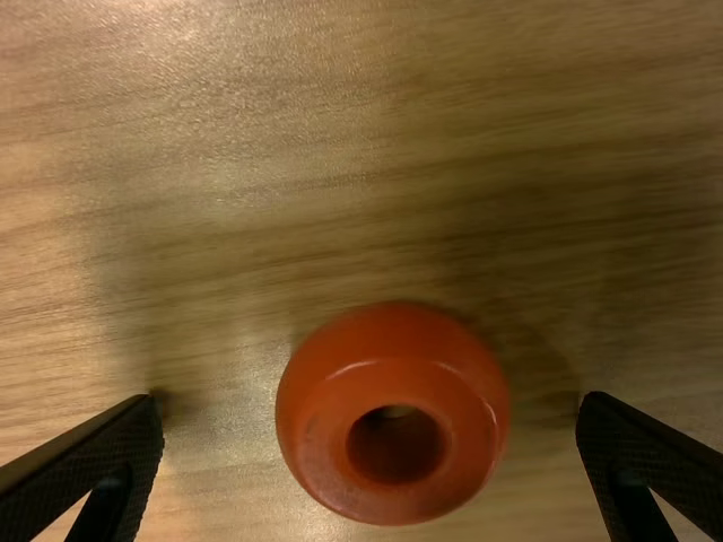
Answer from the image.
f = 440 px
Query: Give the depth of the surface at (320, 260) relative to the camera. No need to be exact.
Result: ~8cm.
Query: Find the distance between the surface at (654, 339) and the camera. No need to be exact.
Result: ~9cm.
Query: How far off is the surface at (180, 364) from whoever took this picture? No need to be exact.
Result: ~9cm.
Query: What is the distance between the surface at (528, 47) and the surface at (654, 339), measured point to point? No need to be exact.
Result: ~6cm.
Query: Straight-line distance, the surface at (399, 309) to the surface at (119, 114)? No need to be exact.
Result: ~6cm.
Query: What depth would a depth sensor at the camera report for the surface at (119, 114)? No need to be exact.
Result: ~7cm.
